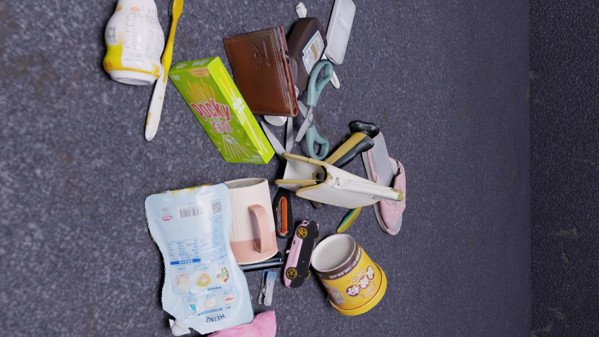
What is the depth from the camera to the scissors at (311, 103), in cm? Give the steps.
Edge pixels: (320, 60), (315, 159)
True span parallel to the image plane ≈ 17.4 cm
Apparent span = √((320 - 315)² + (159 - 60)²) = 99 px
Focal length ≈ 430 px
Distance = focal length · true span / apparent span = 430 · 17.4 / 99 = 75.6 cm
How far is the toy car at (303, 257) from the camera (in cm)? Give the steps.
Edge pixels: (309, 220), (291, 287)
True span parallel to the image plane ≈ 12.2 cm
Apparent span = √((309 - 291)² + (287 - 220)²) = 69 px
Distance = focal length · true span / apparent span = 430 · 12.2 / 69 = 76.0 cm
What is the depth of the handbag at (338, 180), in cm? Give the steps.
Edge pixels: (289, 161), (402, 191)
True span parallel to the image plane ≈ 18.7 cm
Apparent span = √((402 - 289)² + (191 - 161)²) = 117 px
Distance = focal length · true span / apparent span = 430 · 18.7 / 117 = 68.7 cm
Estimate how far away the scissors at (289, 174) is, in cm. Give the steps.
Edge pixels: (262, 120), (281, 237)
True span parallel to the image plane ≈ 20.4 cm
Apparent span = √((281 - 262)² + (237 - 120)²) = 119 px
Distance = focal length · true span / apparent span = 430 · 20.4 / 119 = 73.7 cm
